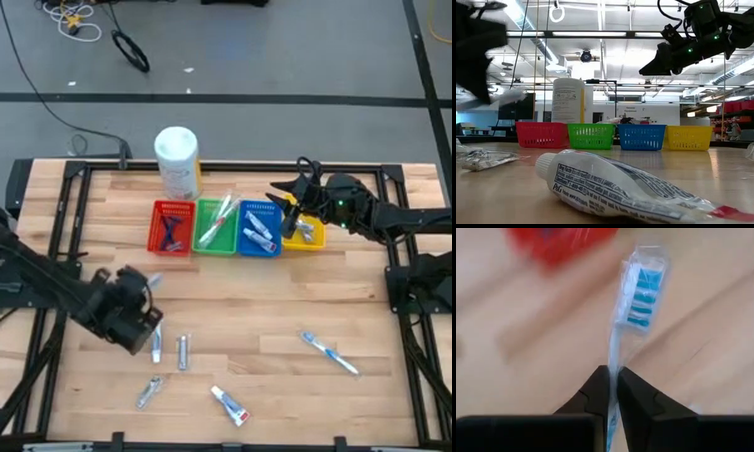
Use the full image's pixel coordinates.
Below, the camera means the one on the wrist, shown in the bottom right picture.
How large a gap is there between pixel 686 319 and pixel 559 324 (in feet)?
0.393

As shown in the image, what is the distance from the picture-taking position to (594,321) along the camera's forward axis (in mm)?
193

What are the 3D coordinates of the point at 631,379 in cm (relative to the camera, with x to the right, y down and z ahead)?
(1.1, 1.7, 8.7)

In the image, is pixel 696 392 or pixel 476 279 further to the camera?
pixel 476 279

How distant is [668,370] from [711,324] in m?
0.059

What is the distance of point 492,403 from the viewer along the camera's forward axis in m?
0.179

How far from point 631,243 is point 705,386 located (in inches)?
6.16

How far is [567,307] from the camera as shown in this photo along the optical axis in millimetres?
197

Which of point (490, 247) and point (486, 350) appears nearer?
point (486, 350)

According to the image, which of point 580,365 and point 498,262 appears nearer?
point 580,365

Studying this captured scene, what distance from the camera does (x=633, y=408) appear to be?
7.3cm

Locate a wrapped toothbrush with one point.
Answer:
[639,299]

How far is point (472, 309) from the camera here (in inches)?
7.83

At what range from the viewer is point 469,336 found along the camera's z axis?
0.632 ft

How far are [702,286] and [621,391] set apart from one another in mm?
158

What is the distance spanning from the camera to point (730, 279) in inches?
7.82

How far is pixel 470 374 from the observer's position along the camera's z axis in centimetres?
18.5

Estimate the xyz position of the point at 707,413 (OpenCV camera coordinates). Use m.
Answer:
(0.087, 0.063, 0.174)
